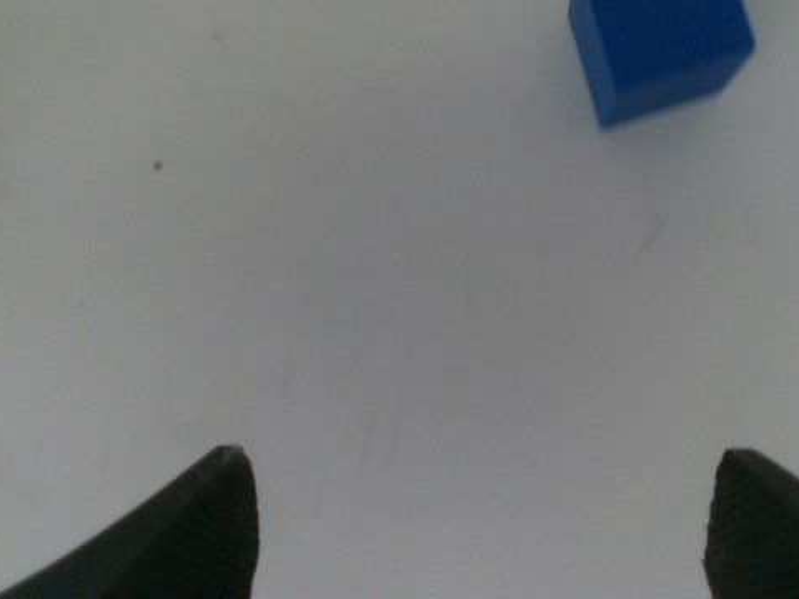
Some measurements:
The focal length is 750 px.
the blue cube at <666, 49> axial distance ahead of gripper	176 millimeters
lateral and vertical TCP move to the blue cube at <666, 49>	70 millimeters to the right, 61 millimeters up
